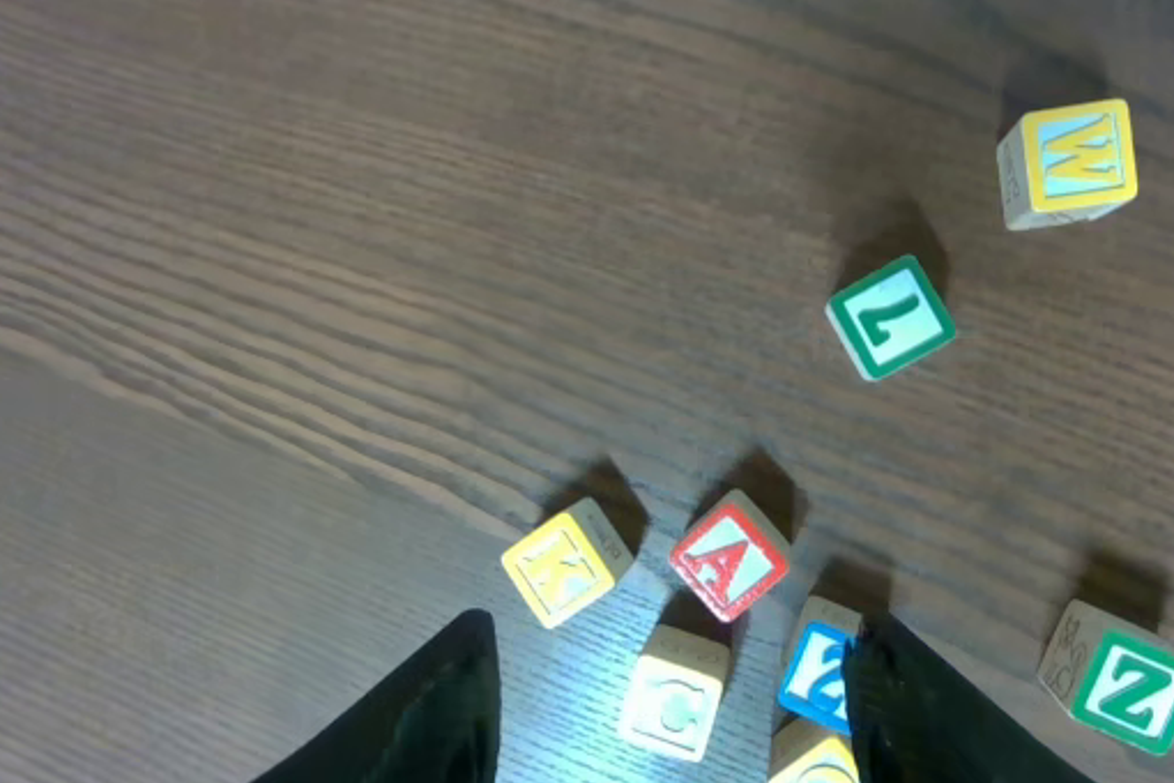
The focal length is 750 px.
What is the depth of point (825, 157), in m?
0.263
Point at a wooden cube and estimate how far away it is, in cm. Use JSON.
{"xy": [673, 698], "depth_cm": 24.5}
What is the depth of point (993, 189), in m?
0.253
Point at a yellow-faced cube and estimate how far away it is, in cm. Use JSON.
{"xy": [565, 563], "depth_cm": 25.0}
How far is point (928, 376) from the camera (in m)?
0.258
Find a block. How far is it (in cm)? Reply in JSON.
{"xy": [1066, 157], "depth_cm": 22.1}
